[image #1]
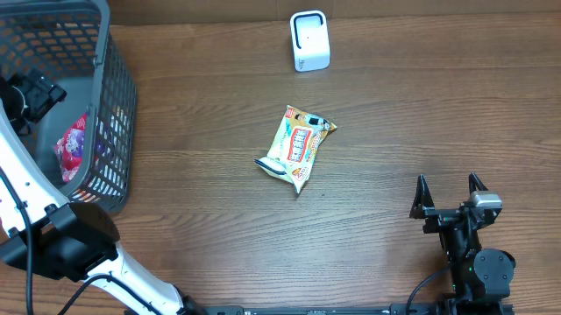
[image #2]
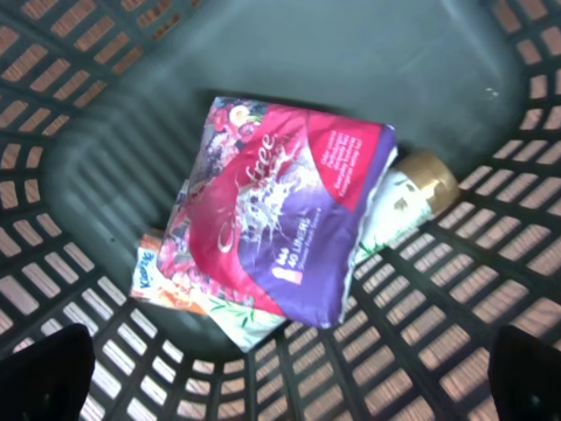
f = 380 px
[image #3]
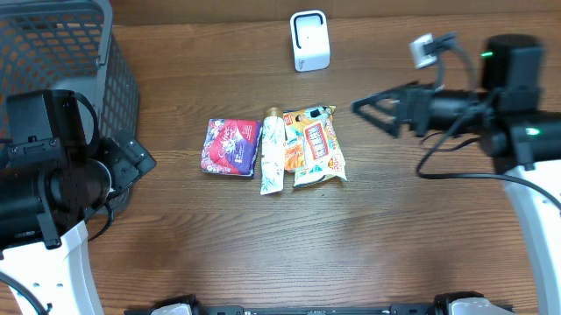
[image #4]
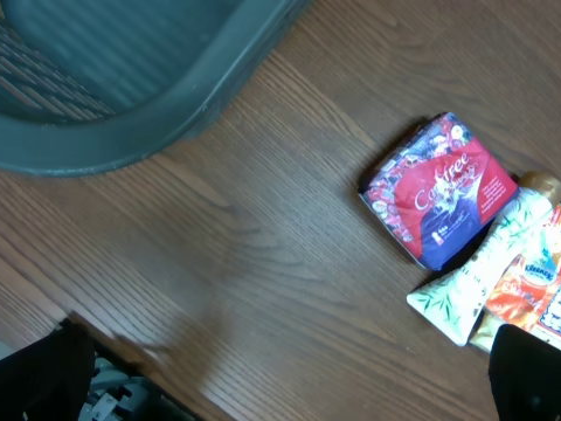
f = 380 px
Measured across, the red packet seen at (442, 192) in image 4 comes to 5.1 in.
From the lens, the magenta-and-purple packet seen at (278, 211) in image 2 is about 9.0 in away.
